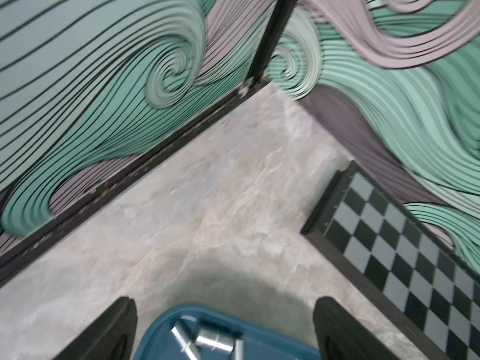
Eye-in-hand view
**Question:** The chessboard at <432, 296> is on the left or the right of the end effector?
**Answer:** right

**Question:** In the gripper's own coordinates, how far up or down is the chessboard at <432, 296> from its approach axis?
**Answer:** 21.3cm down

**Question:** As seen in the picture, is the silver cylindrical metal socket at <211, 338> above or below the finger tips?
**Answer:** below

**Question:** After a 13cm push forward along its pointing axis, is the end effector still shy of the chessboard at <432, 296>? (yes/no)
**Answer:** yes

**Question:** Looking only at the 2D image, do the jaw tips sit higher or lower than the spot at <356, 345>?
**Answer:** higher

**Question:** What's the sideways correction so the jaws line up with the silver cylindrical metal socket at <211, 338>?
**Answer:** 1.8cm to the left

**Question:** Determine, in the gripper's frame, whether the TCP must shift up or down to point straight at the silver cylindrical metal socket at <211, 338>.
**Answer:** down

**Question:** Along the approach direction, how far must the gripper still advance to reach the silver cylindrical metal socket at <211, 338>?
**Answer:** 9.2cm

